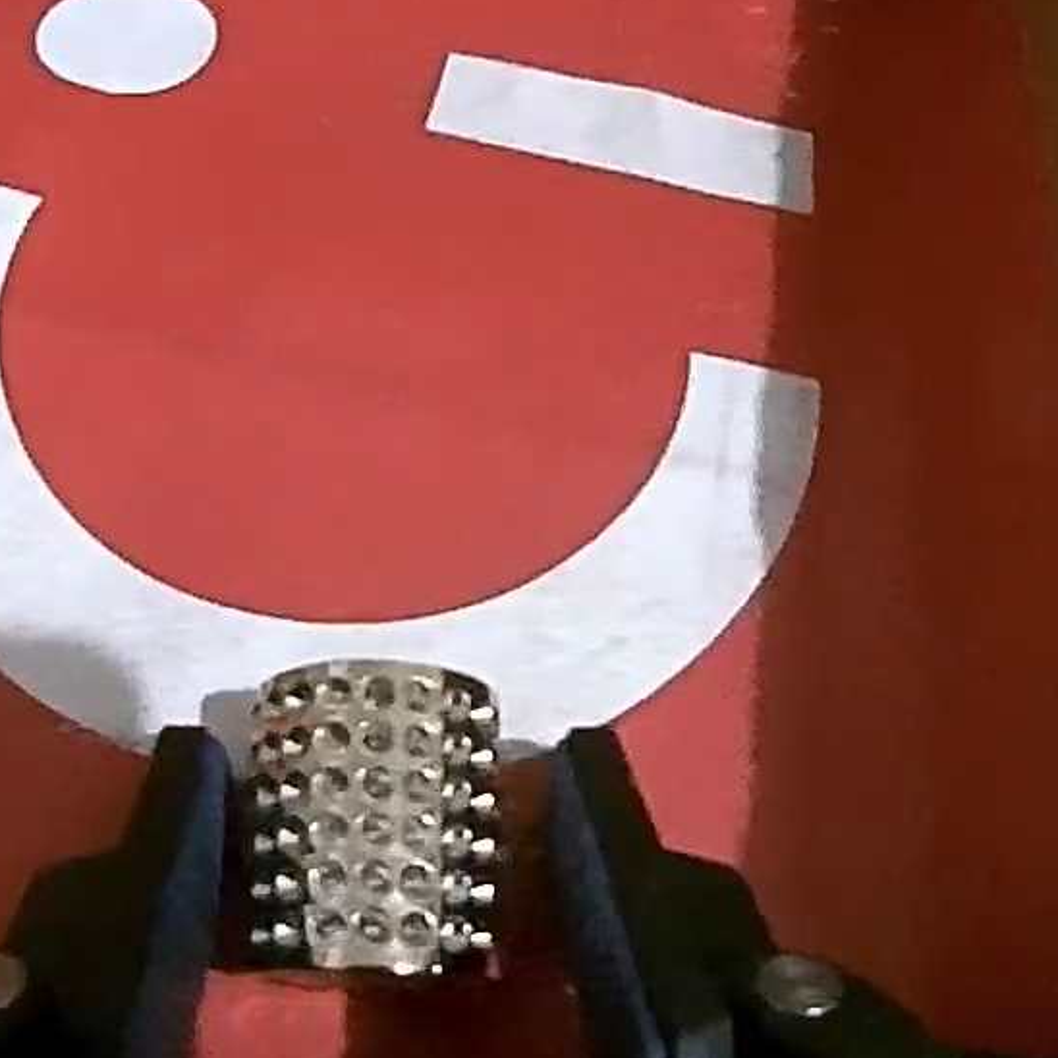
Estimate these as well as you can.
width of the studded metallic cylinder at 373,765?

Best guess: 0.9 in.

